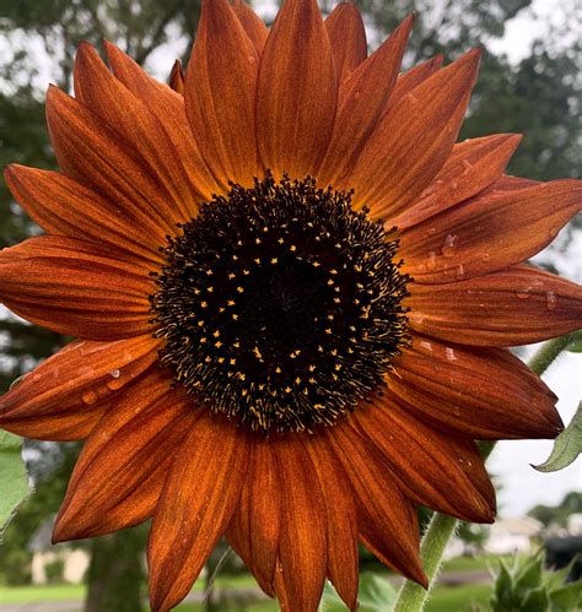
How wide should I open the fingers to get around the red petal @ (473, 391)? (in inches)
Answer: 0.8 inches
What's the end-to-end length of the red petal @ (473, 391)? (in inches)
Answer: 1.6 inches
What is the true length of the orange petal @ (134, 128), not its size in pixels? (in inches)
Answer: 1.8 inches
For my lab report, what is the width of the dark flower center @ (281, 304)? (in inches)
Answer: 2.5 inches
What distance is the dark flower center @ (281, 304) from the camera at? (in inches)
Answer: 12.2 inches
